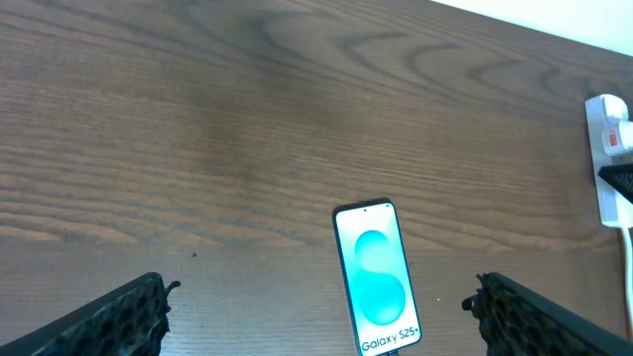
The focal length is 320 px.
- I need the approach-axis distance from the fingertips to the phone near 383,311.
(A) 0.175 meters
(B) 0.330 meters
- (A) 0.175 meters
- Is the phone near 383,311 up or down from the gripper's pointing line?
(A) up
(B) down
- (B) down
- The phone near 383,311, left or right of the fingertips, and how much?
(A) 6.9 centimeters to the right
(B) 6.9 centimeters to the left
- (A) 6.9 centimeters to the right
